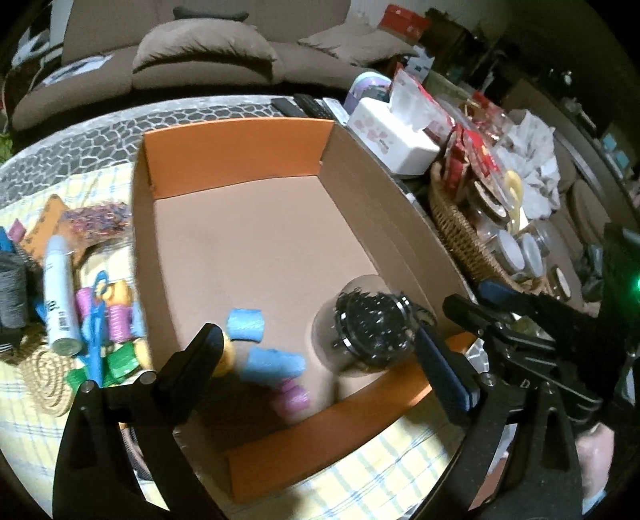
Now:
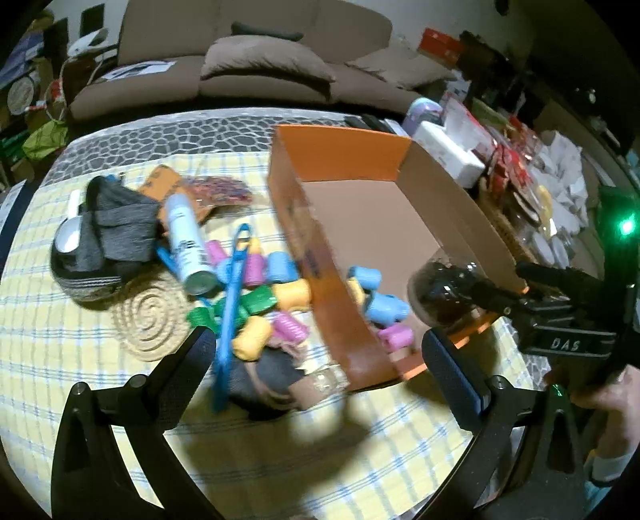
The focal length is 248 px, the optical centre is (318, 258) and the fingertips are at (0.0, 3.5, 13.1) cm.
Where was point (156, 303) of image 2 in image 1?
[47, 360]
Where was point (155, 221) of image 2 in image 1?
[21, 285]
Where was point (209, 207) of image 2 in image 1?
[82, 246]
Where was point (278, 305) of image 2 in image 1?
[143, 366]
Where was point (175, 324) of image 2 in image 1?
[62, 383]
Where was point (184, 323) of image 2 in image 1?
[67, 384]
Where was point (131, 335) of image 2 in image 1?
[37, 390]
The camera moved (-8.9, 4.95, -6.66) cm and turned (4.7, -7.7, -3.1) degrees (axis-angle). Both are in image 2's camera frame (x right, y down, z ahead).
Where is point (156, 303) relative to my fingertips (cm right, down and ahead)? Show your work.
Same point in image 1: (47, 360)
Lens distortion: too large to triangulate
Depth ≈ 19.8 cm
Right of the camera ≈ -15.4 cm
Down from the camera ≈ 4.3 cm
Offset = (right, down, depth) - fingertips = (-15.4, 4.3, 19.8) - (0.0, 3.5, 13.1) = (-15.4, 0.8, 6.7) cm
Between the fingers? no
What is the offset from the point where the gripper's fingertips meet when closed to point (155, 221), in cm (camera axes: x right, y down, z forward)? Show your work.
Same point in image 1: (21, 285)
Lens distortion: too large to triangulate
Depth ≈ 17.8 cm
Right of the camera ≈ -14.0 cm
Down from the camera ≈ -3.2 cm
Offset = (right, down, depth) - fingertips = (-14.0, -3.2, 17.8) - (0.0, 3.5, 13.1) = (-14.0, -6.7, 4.7) cm
Between the fingers? no
